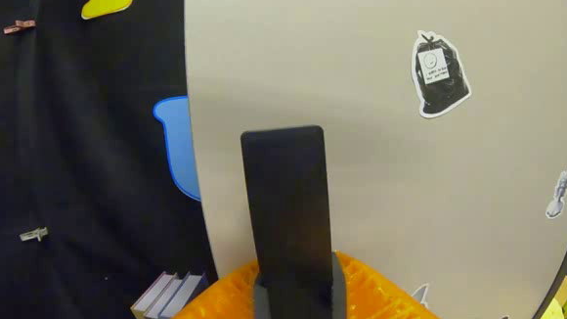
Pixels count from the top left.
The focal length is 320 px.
Straight-line distance, pixel (101, 35) to pixel (101, 51)?
1: 2.1 centimetres
2: 4.9 centimetres
3: 3.2 centimetres
4: 1.4 centimetres
2
Compute the norm of the vector from pixel (120, 120) to pixel (90, 163).
1: 22.1 centimetres
2: 5.9 centimetres
3: 9.2 centimetres
4: 14.3 centimetres
4
From where this photo was taken, how far away is pixel (90, 163)?
1: 38.8 centimetres
2: 66.8 centimetres
3: 115.0 centimetres
2
